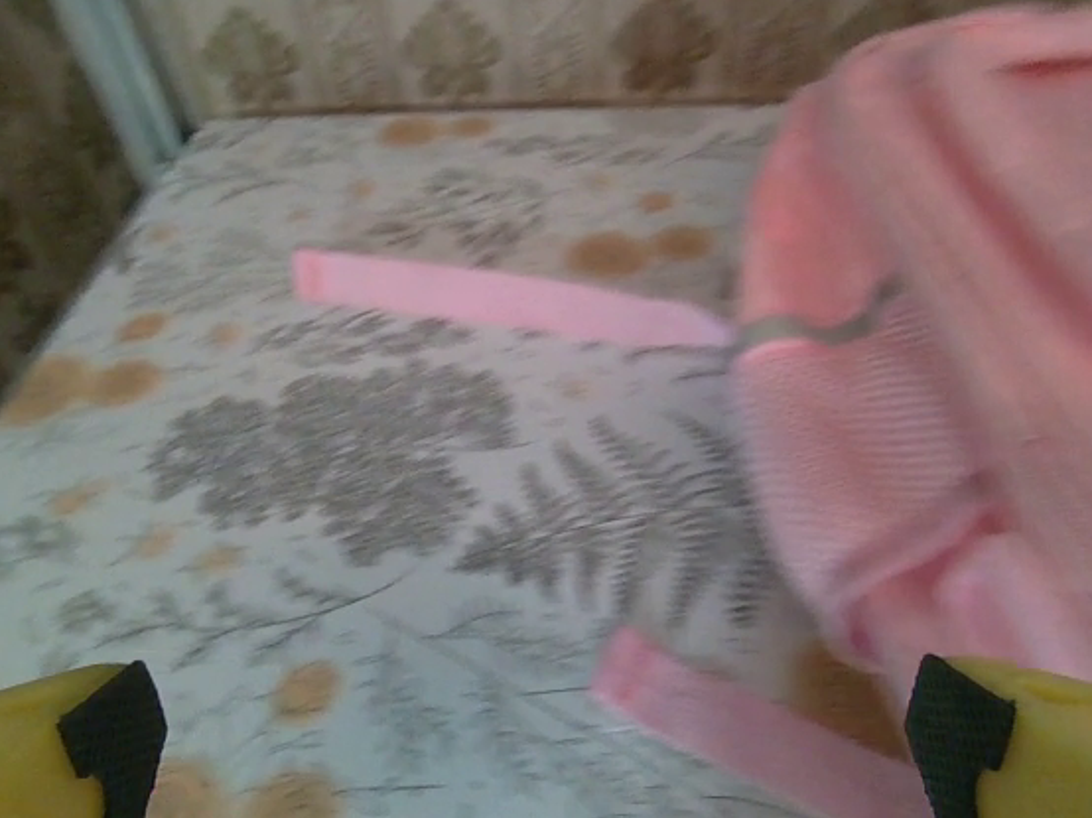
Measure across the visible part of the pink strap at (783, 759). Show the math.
True span ≈ 2.4 cm
Opposite edges: (769, 791), (803, 720)
Span in the image = √((803 - 769)² + (791 - 720)²) = 79 px
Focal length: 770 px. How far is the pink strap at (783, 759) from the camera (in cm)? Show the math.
Distance from the camera = focal length × true span / span in the image = 770 × 2.4 / 79 = 23.4 cm
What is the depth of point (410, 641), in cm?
26.2
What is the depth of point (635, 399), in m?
0.328
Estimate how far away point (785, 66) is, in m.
0.504
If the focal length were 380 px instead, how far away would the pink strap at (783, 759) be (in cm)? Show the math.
Distance from the camera = focal length × true span / span in the image = 380 × 2.4 / 79 = 11.5 cm
